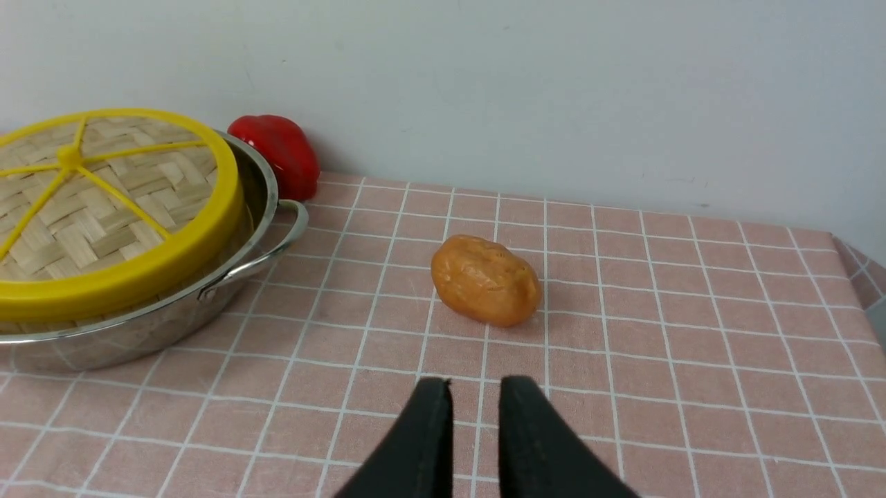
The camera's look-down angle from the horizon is 40 deg.
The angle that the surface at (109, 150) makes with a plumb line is 86 deg.
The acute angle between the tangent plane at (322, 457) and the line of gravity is 90 deg.
